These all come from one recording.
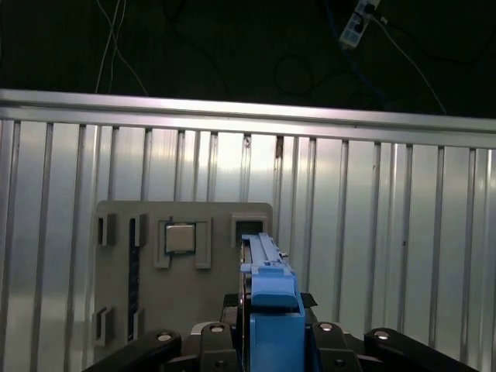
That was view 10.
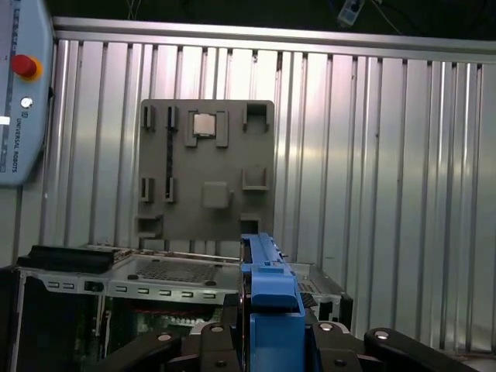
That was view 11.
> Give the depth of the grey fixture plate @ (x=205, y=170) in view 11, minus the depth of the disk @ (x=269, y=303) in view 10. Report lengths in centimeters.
35.3
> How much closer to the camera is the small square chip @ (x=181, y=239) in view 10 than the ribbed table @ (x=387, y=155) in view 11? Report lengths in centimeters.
13.4
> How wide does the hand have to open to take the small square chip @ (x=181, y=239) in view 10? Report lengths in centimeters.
3.2
